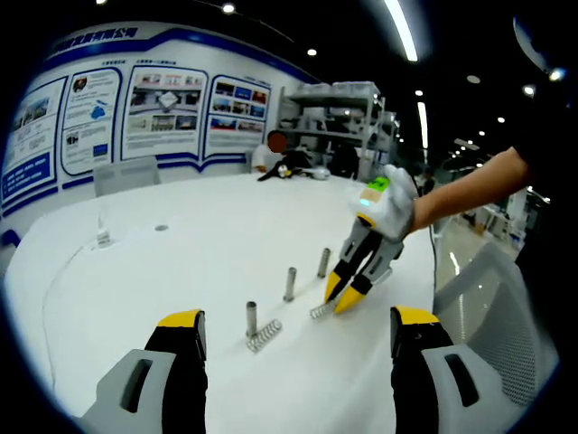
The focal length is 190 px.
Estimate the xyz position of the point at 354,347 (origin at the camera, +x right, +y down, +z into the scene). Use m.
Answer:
(0.078, 0.164, 0.201)

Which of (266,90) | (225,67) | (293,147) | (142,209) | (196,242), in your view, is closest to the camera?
(196,242)

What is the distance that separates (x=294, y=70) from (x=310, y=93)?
0.751m

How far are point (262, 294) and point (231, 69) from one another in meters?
2.642

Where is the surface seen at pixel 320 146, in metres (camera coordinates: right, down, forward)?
(0.496, -1.470, 3.517)

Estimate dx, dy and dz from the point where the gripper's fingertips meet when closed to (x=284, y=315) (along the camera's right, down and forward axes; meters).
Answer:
(-0.019, 0.074, 0.133)

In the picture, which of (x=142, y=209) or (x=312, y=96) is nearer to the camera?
(x=142, y=209)

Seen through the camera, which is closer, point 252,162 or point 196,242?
point 196,242

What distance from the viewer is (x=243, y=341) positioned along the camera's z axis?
19.6 cm

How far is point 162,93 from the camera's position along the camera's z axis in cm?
130.2

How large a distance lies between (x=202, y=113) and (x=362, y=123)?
1.932 metres

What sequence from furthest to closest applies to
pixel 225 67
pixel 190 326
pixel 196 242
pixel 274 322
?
pixel 225 67, pixel 196 242, pixel 274 322, pixel 190 326

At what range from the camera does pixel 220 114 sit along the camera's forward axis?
1.974 metres

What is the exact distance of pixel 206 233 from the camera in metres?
0.432

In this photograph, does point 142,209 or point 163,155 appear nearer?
point 142,209

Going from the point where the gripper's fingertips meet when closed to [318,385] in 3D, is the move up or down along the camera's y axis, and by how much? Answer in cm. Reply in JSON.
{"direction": "down", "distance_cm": 12.0}

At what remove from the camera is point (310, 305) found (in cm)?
27.2

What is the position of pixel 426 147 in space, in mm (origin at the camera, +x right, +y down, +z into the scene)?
(3519, -1961, 3947)

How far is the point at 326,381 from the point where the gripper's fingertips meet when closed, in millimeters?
129

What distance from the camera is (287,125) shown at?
271.6cm

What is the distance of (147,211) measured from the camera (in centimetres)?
50.0

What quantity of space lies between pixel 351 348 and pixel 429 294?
8.96 inches

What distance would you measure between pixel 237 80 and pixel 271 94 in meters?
0.632

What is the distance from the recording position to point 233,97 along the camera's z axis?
199.3 cm

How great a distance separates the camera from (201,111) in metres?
1.769

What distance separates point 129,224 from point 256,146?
2.473 m

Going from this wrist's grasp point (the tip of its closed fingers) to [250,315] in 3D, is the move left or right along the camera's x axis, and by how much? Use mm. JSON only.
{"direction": "left", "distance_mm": 52}
